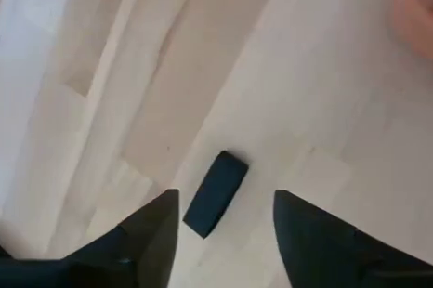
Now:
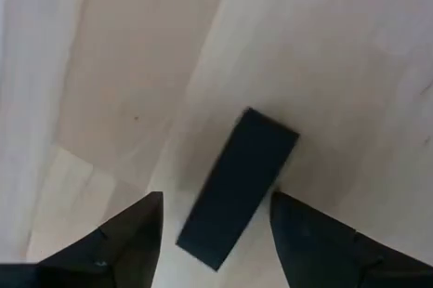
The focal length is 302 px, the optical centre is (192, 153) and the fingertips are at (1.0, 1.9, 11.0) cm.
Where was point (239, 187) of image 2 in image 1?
[218, 189]
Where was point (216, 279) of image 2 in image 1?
[204, 244]
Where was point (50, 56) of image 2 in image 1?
[126, 110]
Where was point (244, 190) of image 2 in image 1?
[221, 191]
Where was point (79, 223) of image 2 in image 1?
[126, 205]
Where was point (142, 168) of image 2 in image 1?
[168, 175]
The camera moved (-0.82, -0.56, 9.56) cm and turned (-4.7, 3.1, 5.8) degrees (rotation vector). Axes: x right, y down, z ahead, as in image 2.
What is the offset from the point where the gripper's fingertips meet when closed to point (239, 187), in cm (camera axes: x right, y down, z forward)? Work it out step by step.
Match in image 1: (218, 189)
Lens distortion: small
Corrected for the turn = (218, 189) rotated by (4.7, -3.1, -5.8) degrees = (204, 162)
Shift in x = 204 - 239 = -35 px
Pixels from centre = 204 - 192 = 12 px
Depth = (focal length · move right - pixels from centre · move ahead) / shift = (302 · (-0.82) - 12 · 9.56) / (-35) = (-247.64 - 114.72) / (-35) = -362.36 / (-35) = 10.4 cm
Right of the camera = (x - centre x) · depth / focal length = (239 - 192) · 10.4 / 302 = 1.6 cm
Down from the camera = (y - centre y) · depth / focal length = (187 - 153) · 10.4 / 302 = 1.2 cm
Offset = (right, down, depth) - fingertips = (1.6, 1.2, 10.4) - (1.0, 1.9, 11.0) = (0.6, -0.7, -0.6) cm
Between the fingers? yes
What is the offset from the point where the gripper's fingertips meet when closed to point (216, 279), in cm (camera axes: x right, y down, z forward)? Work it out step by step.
Match in image 1: (204, 244)
Lens distortion: small
Corrected for the turn = (204, 244) rotated by (4.7, -3.1, -5.8) degrees = (195, 217)
Shift in y = 217 - 279 = -62 px
Pixels from centre = 217 - 153 = 64 px
Depth = (focal length · move down - pixels from centre · move ahead) / shift = (302 · (-0.56) - 64 · 9.56) / (-62) = (-169.12 - 611.84) / (-62) = -780.96 / (-62) = 12.6 cm
Right of the camera = (x - centre x) · depth / focal length = (216 - 192) · 12.6 / 302 = 1.0 cm
Down from the camera = (y - centre y) · depth / focal length = (279 - 153) · 12.6 / 302 = 5.3 cm
Offset = (right, down, depth) - fingertips = (1.0, 5.3, 12.6) - (1.0, 1.9, 11.0) = (0.0, 3.4, 1.6) cm
Between the fingers? no
